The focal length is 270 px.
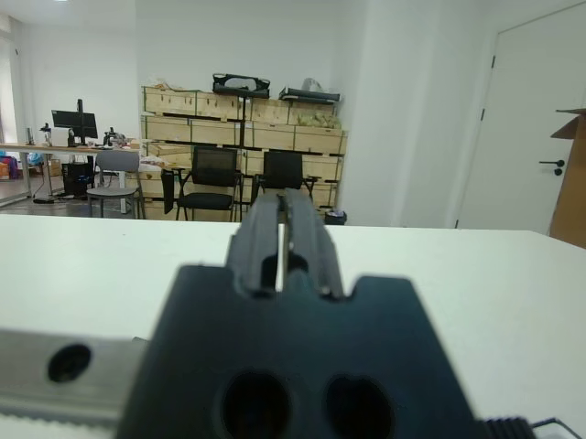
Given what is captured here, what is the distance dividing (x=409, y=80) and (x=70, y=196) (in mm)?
4000

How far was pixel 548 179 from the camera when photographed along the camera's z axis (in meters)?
2.112

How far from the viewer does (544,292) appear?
426 millimetres

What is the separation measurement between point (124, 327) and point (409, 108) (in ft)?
10.435

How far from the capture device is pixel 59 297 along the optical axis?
1.031 ft

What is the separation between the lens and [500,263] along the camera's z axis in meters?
0.532

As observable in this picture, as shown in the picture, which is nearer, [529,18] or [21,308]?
[21,308]

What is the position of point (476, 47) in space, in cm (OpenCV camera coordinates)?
(199.3, -173.6, 264.6)

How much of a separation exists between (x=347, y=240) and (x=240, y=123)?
8.542 ft

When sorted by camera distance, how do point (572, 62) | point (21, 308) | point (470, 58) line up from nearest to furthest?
point (21, 308)
point (572, 62)
point (470, 58)

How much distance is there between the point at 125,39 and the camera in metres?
3.311

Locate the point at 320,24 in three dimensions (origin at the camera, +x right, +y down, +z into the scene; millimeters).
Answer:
(486, -2222, 3040)

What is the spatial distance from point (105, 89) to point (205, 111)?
1611 millimetres

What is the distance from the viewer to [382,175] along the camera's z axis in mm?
2914

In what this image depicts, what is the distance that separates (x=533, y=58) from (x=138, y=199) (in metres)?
3.668

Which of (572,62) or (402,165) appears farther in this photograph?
(402,165)

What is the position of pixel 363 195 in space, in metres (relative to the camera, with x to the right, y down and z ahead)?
(0.942, -0.278, 2.955)

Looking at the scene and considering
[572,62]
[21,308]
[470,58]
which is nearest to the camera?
[21,308]

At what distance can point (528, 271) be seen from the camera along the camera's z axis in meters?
0.505

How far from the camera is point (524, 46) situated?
226.7cm

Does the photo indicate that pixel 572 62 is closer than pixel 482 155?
Yes

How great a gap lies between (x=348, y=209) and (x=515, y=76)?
1892 mm

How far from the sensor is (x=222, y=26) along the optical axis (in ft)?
9.781
